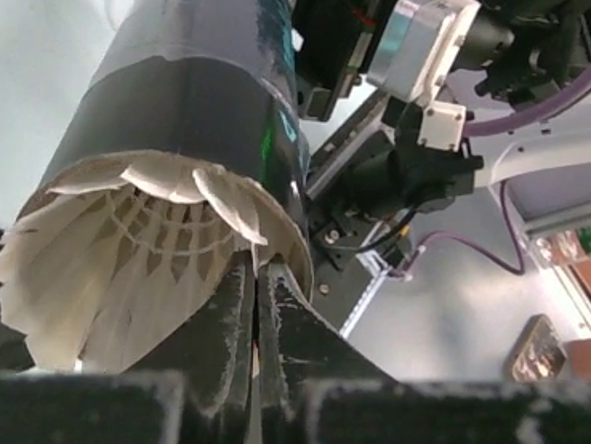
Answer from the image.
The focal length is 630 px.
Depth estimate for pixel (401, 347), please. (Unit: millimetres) 678 mm or so.
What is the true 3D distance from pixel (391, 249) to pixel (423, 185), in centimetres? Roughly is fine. It's about 13 cm.
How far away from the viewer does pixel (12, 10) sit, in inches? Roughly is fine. I'd estimate 18 in.
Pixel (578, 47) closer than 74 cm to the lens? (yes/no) Yes.
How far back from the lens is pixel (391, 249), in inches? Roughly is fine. Approximately 28 in.
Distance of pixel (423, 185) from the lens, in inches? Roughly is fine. That's 23 in.
